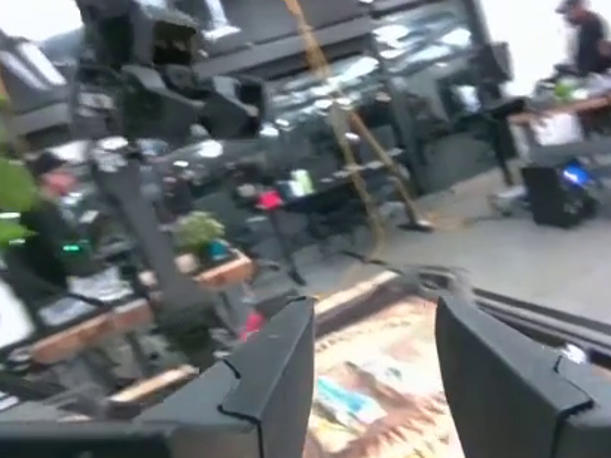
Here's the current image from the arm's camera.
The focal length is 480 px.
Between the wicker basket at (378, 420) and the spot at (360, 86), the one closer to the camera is the wicker basket at (378, 420).
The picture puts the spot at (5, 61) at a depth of 397 cm.
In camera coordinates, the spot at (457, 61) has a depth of 493 cm.
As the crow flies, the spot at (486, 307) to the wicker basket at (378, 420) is 26 cm.
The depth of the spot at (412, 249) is 448 cm.
